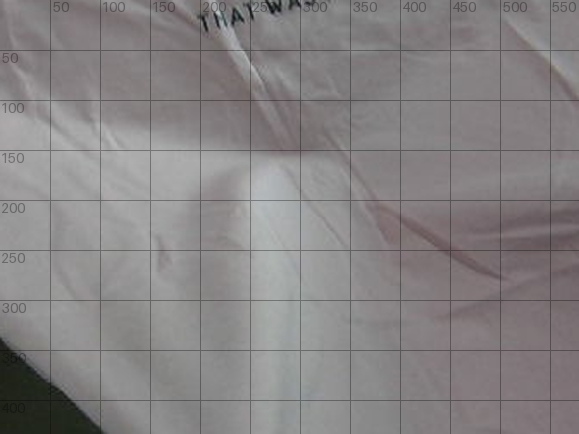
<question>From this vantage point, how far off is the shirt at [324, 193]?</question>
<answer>0.436 metres</answer>
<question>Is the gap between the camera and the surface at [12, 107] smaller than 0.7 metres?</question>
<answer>yep</answer>
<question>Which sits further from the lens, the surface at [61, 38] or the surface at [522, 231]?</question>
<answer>the surface at [522, 231]</answer>
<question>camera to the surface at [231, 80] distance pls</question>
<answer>0.422 metres</answer>
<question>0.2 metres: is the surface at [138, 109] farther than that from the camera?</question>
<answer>yep</answer>
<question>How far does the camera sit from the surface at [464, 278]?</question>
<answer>0.455 metres</answer>
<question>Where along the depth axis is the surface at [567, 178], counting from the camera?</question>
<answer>0.467 metres</answer>
